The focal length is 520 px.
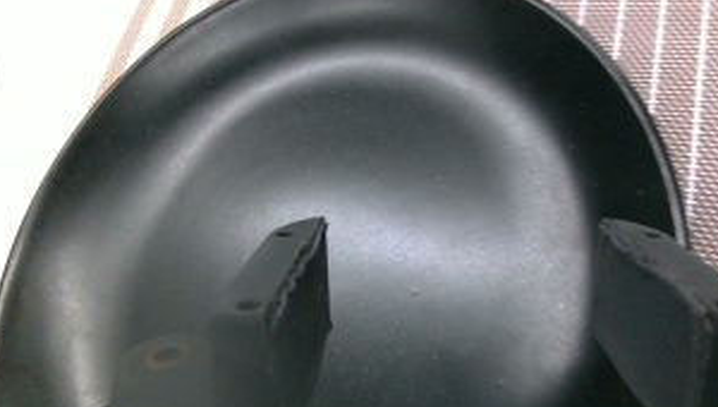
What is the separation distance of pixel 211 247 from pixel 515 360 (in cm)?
11.0

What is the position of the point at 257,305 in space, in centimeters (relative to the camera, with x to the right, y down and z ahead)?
(-1.4, 1.4, 7.3)

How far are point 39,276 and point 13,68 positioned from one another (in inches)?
6.00

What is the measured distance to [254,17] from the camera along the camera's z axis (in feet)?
0.656

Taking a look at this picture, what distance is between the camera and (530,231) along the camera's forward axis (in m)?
0.142

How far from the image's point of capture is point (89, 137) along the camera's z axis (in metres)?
0.205

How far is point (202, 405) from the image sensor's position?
0.057 m

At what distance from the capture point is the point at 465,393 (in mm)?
132

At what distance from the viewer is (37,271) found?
192 mm

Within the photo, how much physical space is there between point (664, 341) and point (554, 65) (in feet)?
0.314

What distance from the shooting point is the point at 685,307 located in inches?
2.63

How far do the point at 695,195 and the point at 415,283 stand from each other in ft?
0.274

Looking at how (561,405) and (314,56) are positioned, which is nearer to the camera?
(561,405)

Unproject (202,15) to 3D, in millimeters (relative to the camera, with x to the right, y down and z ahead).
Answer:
(-58, -70, 204)

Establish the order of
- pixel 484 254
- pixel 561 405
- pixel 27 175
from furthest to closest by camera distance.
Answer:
pixel 27 175
pixel 484 254
pixel 561 405

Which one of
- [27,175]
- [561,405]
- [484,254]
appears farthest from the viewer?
[27,175]

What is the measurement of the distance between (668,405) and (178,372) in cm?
6.8

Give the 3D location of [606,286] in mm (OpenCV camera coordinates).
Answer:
(44, 15, 88)

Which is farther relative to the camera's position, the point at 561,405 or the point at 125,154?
the point at 125,154

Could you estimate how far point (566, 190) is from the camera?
0.139 meters

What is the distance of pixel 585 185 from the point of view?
0.135 metres

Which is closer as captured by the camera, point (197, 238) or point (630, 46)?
point (630, 46)
